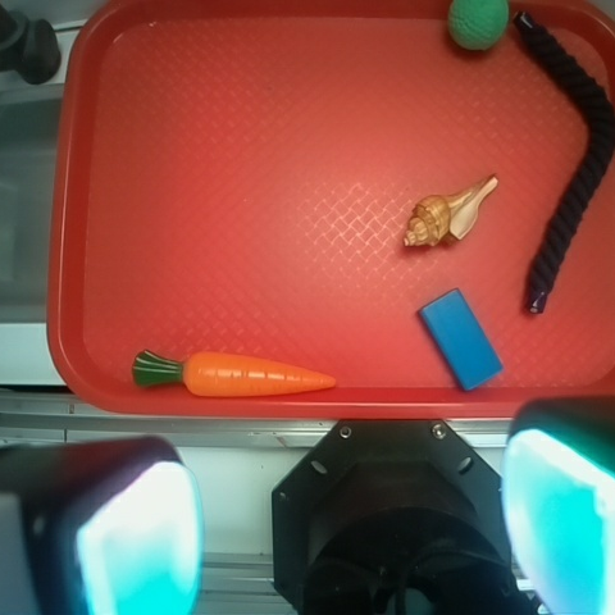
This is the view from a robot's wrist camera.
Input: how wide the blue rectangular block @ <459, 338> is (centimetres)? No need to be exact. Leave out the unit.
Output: 3
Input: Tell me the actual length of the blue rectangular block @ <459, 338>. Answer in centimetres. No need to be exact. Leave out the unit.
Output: 6
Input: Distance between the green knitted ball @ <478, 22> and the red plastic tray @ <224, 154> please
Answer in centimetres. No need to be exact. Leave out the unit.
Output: 19
